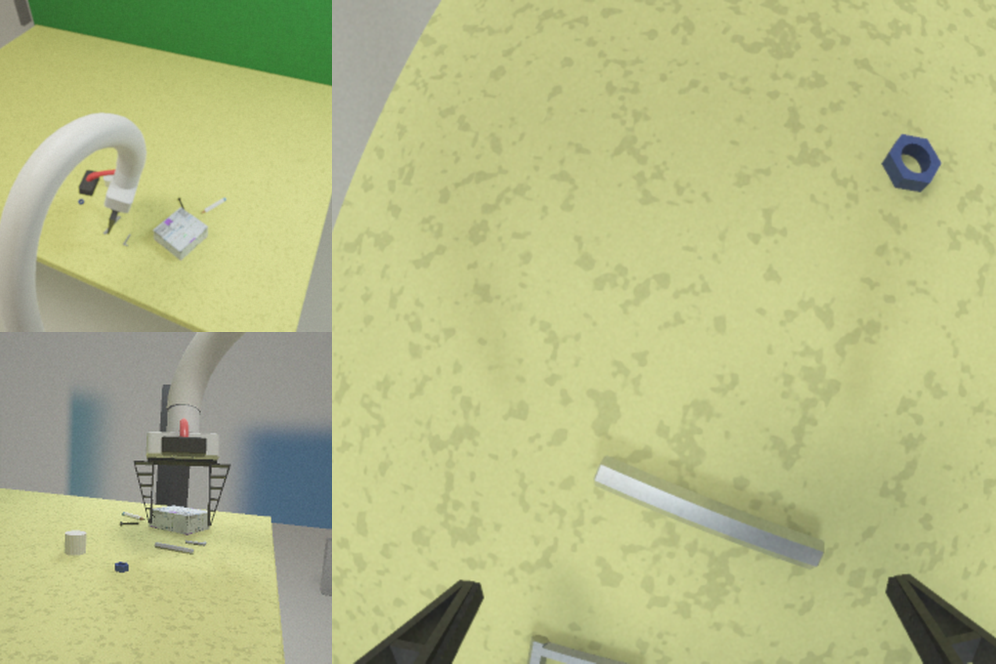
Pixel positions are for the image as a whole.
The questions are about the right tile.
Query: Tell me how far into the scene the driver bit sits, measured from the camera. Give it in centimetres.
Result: Looks like 13.8 centimetres.
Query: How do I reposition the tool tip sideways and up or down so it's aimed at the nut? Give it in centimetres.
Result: 7.7 centimetres to the right and 10.5 centimetres up should do it.
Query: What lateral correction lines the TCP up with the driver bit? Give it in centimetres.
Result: 0.7 centimetres to the right to line up with the driver bit.
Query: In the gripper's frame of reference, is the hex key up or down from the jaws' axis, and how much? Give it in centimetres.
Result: Just 4.6 centimetres down.
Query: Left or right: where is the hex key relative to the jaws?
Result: The hex key? left.
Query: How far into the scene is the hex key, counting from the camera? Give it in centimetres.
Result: 13.6 centimetres or so.
